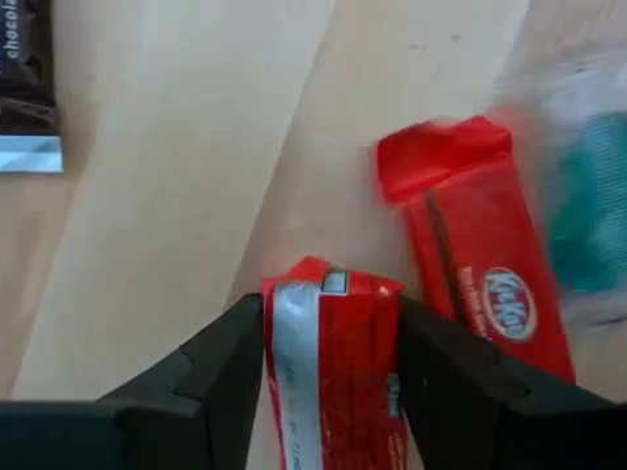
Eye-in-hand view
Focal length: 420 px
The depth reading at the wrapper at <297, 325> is 0.090 m.
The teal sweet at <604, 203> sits 0.107 m from the camera.
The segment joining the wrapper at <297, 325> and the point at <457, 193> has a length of 0.048 m.
